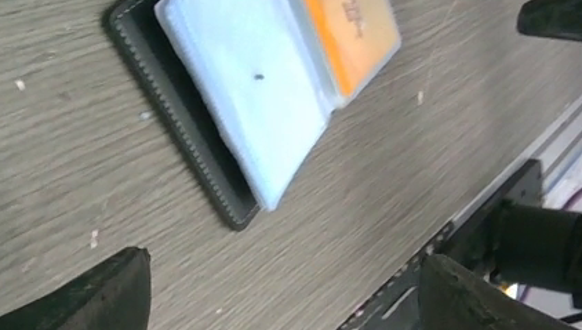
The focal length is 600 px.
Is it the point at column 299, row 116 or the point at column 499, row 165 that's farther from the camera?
the point at column 499, row 165
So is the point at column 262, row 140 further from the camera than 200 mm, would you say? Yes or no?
yes
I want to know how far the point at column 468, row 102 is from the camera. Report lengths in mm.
429 mm
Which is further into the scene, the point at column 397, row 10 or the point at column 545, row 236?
the point at column 545, row 236
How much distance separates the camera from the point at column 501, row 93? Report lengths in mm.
474 mm
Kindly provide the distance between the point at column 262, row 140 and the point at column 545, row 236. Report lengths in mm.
272 mm
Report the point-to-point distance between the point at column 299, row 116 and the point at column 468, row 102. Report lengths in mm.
202 mm
